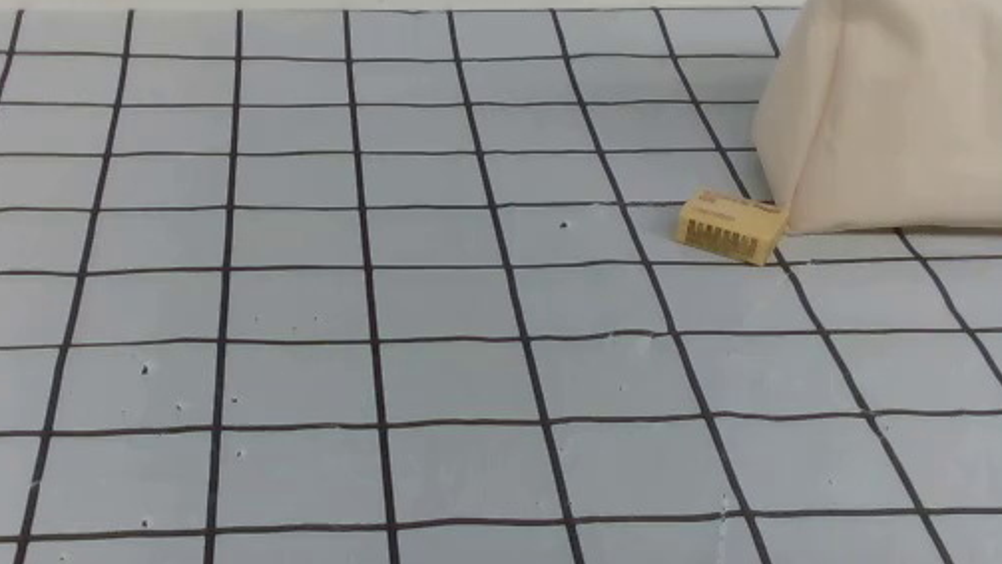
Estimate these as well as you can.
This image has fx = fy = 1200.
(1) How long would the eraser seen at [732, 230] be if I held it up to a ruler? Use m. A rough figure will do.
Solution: 0.04 m.
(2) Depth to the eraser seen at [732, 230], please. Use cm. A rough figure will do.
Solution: 43 cm.
